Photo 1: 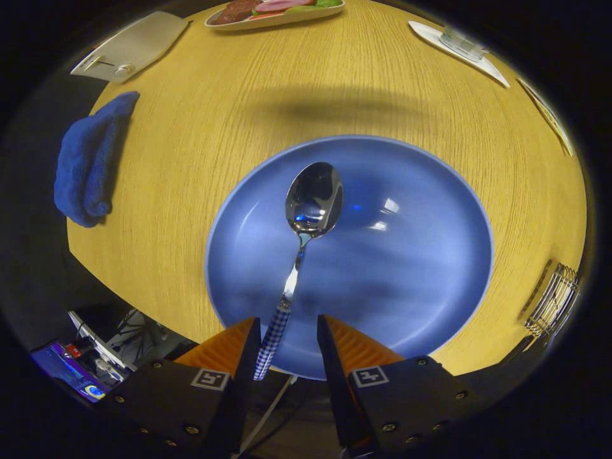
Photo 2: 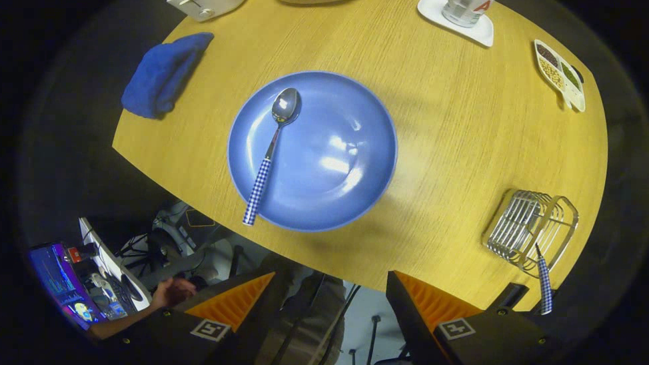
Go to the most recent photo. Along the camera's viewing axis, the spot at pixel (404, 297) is 11 cm out.
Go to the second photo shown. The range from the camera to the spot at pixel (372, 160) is 25 cm.
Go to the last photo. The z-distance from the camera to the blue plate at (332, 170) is 26 cm.
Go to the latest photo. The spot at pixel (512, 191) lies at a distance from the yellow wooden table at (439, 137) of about 14 cm.
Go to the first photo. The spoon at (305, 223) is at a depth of 12 cm.
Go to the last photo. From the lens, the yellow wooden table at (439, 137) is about 24 cm away.
